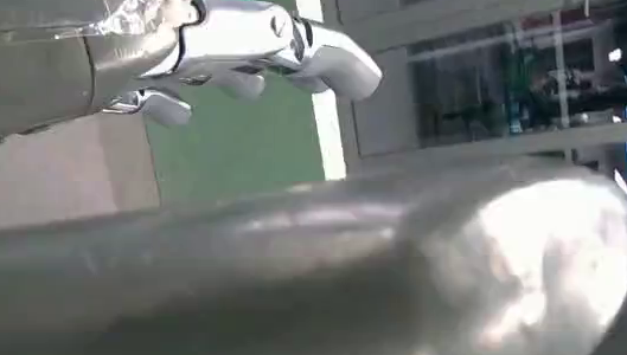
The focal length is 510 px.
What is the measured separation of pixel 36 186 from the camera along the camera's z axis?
248mm

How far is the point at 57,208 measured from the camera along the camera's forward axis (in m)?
0.259

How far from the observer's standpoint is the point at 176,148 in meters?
0.364

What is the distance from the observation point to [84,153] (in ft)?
0.925

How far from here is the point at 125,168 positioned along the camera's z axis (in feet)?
1.022
